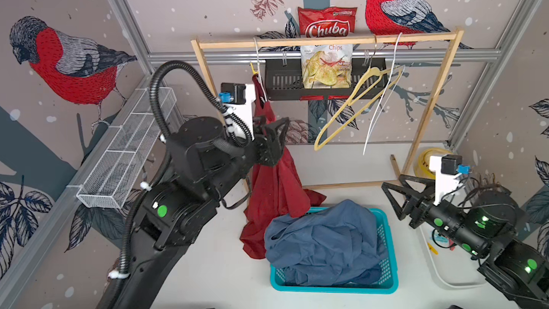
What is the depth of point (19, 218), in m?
0.549
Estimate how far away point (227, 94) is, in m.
0.418
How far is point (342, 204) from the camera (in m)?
0.884
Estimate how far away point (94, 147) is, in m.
0.723
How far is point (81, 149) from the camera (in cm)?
70.8
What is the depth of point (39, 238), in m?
0.555
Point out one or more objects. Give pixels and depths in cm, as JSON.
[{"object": "red Chuba snack bag", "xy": [335, 21], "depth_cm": 85.5}, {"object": "yellow chips bag", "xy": [323, 66], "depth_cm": 87.0}, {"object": "teal plastic basket", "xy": [387, 283], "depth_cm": 79.3}]
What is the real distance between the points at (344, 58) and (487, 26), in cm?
49.2
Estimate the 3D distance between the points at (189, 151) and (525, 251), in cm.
53.5
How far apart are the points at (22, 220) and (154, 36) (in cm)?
64.3
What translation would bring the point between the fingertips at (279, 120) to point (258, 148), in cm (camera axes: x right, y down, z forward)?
-2.7, 6.1, -7.8
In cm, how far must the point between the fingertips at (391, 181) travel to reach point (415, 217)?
10.3
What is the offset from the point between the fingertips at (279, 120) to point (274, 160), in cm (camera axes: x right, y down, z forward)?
-0.1, 8.2, -7.5
